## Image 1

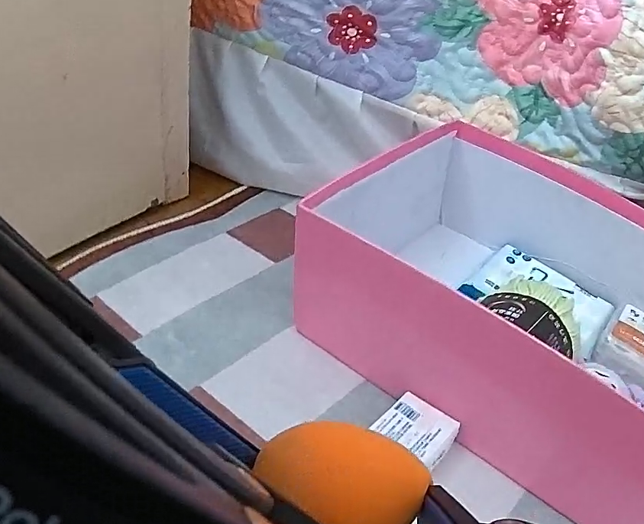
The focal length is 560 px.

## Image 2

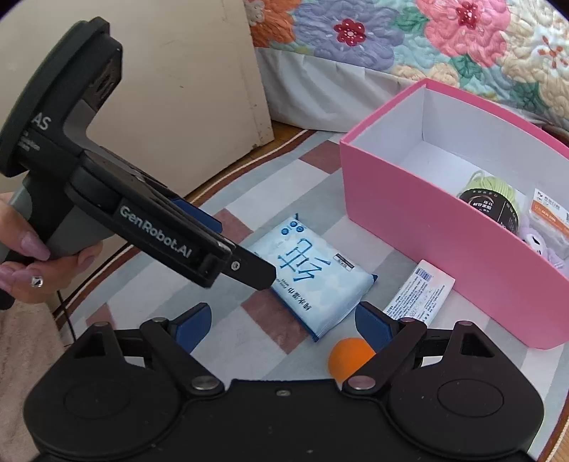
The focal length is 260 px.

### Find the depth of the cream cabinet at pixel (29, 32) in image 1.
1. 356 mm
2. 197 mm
1

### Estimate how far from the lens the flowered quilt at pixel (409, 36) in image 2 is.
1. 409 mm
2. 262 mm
2

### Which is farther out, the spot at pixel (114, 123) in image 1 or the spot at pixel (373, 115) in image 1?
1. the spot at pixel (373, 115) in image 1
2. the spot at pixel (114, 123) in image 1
1

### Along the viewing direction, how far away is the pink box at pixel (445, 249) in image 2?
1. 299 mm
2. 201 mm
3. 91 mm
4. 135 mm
2

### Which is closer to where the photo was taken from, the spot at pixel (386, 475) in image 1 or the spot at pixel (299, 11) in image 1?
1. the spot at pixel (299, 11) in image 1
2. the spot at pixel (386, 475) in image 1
2

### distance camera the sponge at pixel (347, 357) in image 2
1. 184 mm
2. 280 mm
1

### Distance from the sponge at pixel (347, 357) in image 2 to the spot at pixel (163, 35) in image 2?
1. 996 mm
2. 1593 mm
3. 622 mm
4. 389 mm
4

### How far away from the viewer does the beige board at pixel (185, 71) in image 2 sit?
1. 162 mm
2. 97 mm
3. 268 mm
3

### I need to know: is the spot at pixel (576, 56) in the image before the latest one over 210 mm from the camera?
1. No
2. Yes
2

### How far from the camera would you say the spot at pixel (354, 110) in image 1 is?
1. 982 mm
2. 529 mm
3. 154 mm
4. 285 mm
2

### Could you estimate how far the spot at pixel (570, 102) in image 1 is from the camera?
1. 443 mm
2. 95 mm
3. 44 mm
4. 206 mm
1

